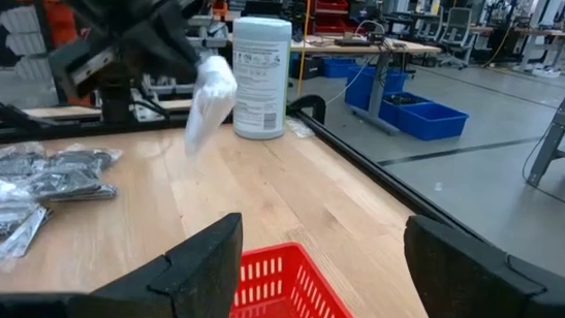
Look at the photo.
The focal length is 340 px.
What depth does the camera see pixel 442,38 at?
Maybe 540.0 centimeters.
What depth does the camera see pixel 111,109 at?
Maybe 62.8 centimeters.
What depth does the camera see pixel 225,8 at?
Maybe 213.6 centimeters.
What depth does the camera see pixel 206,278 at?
Maybe 7.2 centimeters.
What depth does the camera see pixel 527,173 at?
Maybe 250.4 centimeters.
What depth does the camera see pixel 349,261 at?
Maybe 36.5 centimeters.
